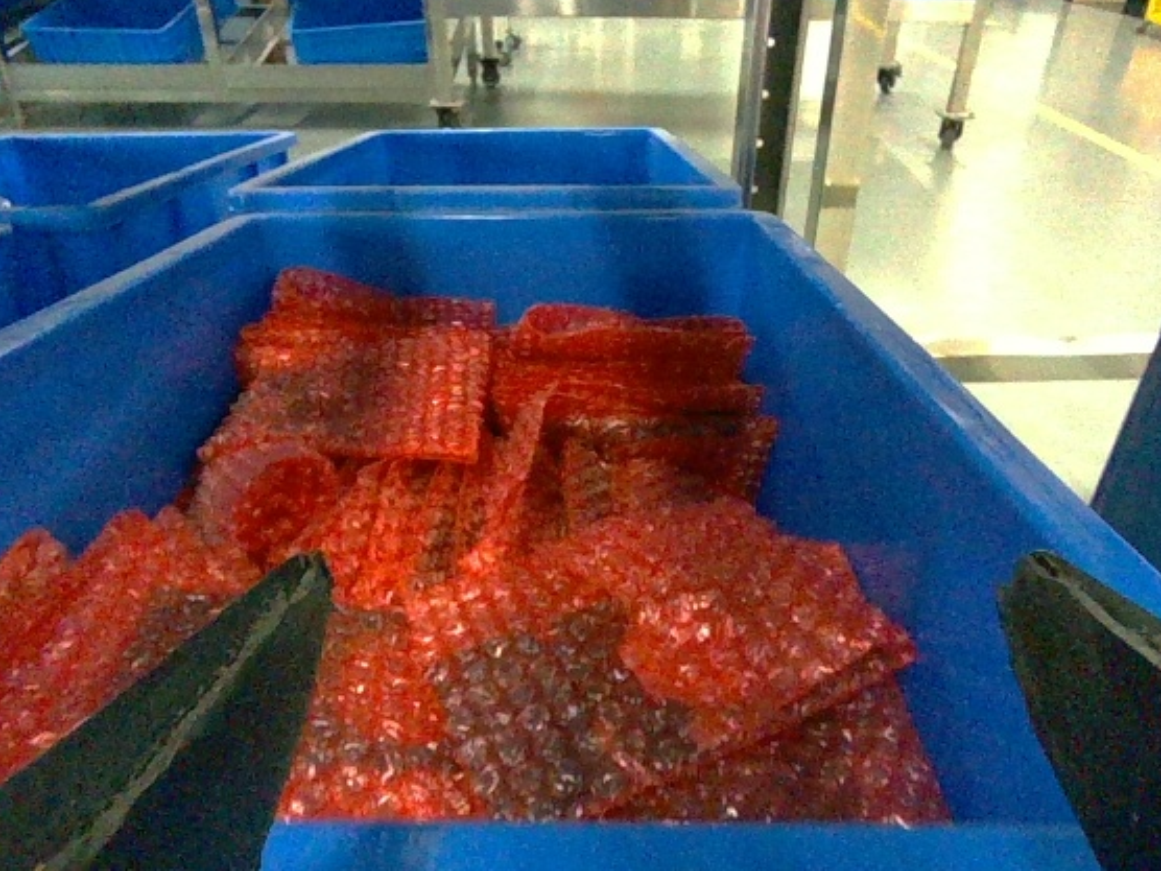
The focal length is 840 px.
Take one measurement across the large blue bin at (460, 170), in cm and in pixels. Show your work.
Real size ≈ 35.2 cm
Edge pixels: (274, 171), (717, 169)
Size in pixels = √((717 - 274)² + (171 - 169)²) = 443 px
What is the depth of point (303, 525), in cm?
35.0
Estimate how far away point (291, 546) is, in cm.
32.1
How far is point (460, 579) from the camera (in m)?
0.303
